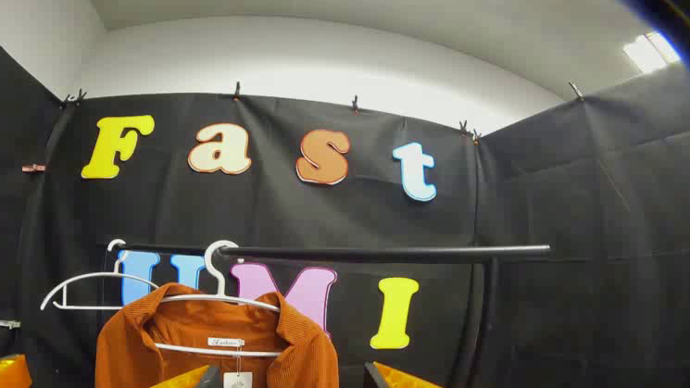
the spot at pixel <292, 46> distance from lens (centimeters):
155.7
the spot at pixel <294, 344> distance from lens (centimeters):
37.7
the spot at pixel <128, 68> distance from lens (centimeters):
112.7
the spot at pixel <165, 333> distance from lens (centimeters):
33.4
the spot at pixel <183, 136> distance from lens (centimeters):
101.6
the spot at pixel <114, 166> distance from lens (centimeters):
87.1
